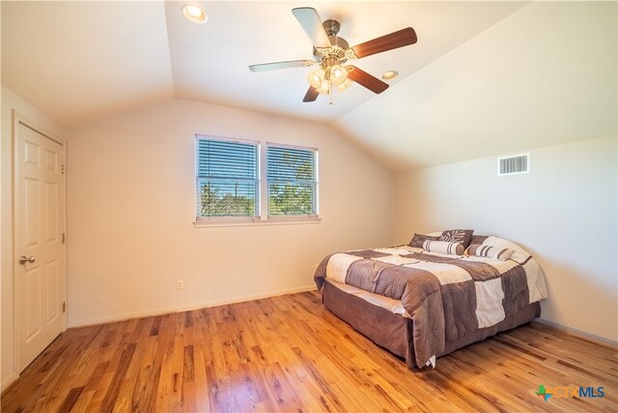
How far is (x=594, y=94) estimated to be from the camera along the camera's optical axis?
83.4 inches

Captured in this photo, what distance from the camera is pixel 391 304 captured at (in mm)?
2203

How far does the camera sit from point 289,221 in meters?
3.90

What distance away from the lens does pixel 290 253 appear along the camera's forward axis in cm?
390

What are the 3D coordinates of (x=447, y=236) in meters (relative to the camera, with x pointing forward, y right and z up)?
(3.47, 1.95, -0.42)

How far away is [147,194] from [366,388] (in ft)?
10.3

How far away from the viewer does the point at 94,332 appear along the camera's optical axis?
2672 mm

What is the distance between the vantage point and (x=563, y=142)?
2.67 m

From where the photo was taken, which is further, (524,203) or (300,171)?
(300,171)

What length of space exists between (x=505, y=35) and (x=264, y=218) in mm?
3237

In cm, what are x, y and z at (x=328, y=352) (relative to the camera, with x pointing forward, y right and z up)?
(227, 18, -134)

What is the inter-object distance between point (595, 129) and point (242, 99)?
3801 millimetres

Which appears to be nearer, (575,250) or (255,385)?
(255,385)

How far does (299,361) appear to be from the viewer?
2143 millimetres

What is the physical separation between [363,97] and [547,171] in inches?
89.8

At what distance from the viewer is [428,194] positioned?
4219mm

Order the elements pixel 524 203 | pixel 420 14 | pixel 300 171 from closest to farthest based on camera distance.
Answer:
pixel 420 14
pixel 524 203
pixel 300 171

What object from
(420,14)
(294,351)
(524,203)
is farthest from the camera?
(524,203)

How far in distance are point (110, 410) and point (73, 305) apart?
5.87 ft

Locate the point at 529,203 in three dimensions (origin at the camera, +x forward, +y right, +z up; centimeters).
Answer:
(294, 263, 3)

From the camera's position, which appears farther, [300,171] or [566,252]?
[300,171]

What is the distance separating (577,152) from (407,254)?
6.68 feet

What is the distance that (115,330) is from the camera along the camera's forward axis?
107 inches
